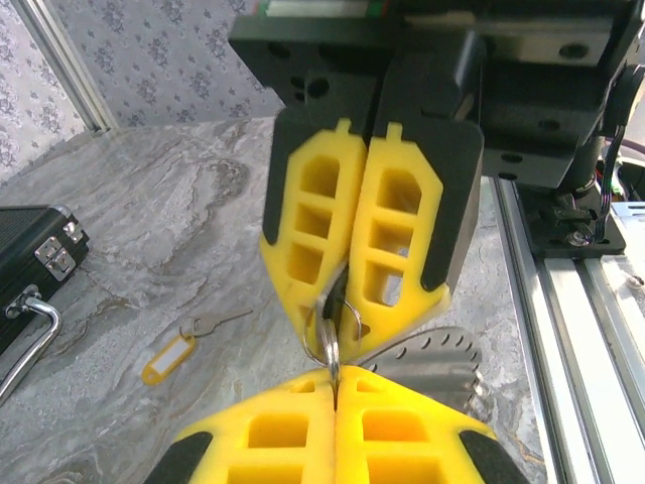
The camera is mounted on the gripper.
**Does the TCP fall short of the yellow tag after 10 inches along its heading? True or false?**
false

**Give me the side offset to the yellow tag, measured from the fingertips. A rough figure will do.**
5 inches left

